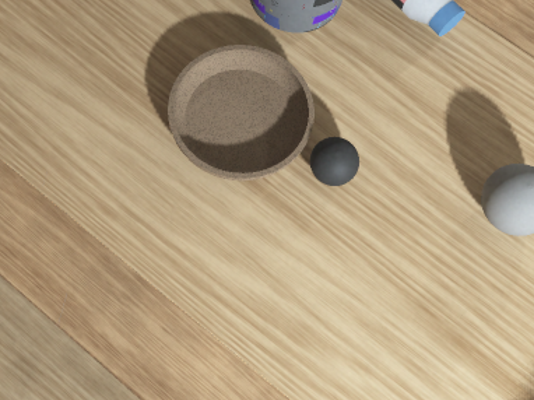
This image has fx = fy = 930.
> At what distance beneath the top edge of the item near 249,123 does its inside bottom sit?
0.02 m
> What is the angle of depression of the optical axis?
71°
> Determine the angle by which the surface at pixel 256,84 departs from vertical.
90°
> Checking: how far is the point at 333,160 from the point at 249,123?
0.08 m
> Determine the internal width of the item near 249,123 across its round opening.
0.11 m
